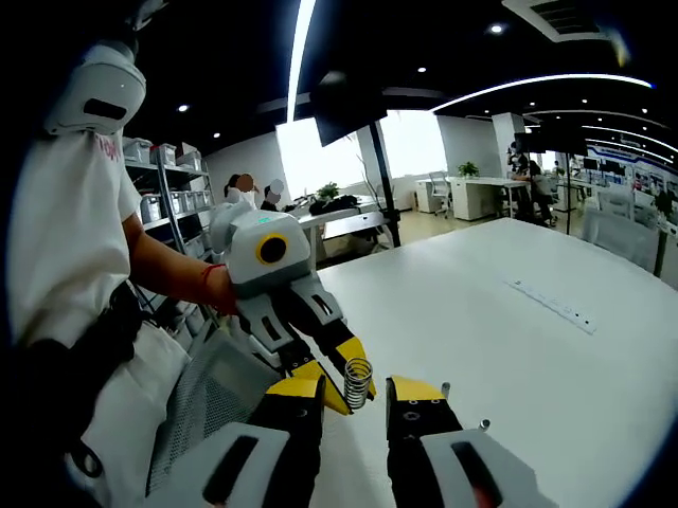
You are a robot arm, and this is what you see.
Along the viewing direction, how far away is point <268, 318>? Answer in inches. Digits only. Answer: 6.9
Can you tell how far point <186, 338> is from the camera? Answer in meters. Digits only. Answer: 1.433
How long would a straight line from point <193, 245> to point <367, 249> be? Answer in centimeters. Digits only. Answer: 213.6
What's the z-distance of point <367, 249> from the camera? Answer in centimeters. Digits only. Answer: 284.3
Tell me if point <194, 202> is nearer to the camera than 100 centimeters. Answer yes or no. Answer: No.
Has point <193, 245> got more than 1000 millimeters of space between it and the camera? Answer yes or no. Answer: Yes.
